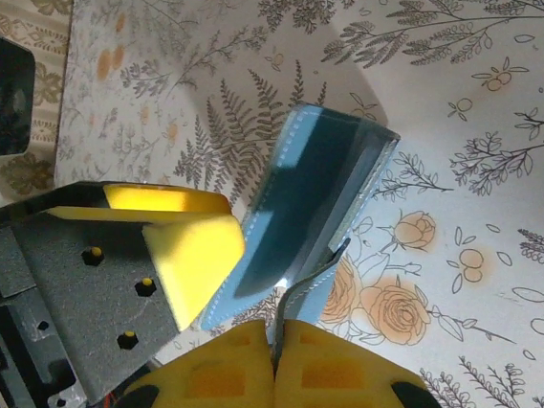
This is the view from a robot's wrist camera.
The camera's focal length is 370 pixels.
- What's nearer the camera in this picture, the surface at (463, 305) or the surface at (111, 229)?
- The surface at (111, 229).
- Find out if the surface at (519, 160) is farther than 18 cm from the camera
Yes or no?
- No.
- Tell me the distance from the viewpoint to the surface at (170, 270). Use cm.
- 11.0 cm.
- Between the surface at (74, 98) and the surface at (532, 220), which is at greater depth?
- The surface at (74, 98).
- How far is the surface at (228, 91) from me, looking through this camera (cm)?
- 26.7 cm.
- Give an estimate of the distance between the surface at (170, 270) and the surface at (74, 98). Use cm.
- 48.9 cm.
